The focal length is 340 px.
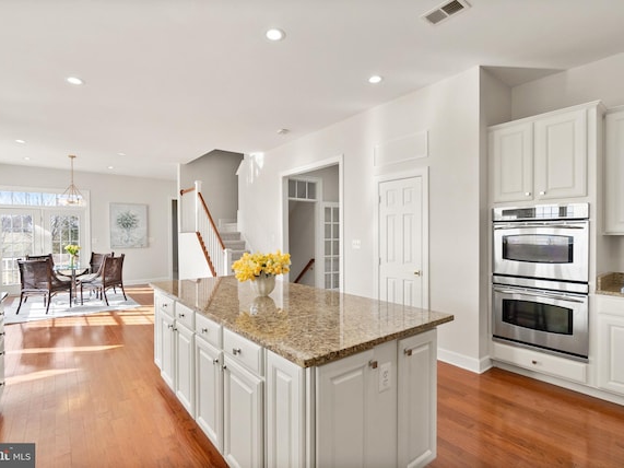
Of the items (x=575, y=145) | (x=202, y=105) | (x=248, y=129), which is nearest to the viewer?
(x=575, y=145)

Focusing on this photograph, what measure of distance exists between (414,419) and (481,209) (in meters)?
2.25

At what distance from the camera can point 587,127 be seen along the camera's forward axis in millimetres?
2816

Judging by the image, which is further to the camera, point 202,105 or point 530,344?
point 202,105

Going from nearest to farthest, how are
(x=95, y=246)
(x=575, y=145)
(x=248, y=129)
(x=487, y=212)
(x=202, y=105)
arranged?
(x=575, y=145), (x=487, y=212), (x=202, y=105), (x=248, y=129), (x=95, y=246)

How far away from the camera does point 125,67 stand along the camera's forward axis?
3.18 metres

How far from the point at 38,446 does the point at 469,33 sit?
4290 mm

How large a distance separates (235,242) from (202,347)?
4.80m

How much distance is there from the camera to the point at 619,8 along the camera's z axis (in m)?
2.45

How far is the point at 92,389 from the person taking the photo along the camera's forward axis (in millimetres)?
3027

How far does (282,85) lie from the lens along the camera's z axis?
3664 mm

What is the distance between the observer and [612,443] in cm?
223

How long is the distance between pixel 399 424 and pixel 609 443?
1.61 metres

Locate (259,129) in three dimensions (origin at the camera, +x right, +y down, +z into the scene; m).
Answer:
(-0.80, -1.59, 5.19)

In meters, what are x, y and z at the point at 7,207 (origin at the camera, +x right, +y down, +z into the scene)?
(-6.85, -0.60, 7.60)

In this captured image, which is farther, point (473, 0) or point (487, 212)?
point (487, 212)

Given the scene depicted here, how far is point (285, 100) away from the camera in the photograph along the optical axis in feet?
13.3

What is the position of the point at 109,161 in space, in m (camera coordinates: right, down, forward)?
(-4.36, -1.56, 7.31)

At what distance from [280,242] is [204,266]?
142cm

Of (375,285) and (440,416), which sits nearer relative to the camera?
(440,416)

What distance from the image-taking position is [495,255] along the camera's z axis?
11.0 ft

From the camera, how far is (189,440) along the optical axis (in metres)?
2.28

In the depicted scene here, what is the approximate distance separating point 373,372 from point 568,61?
11.4 ft
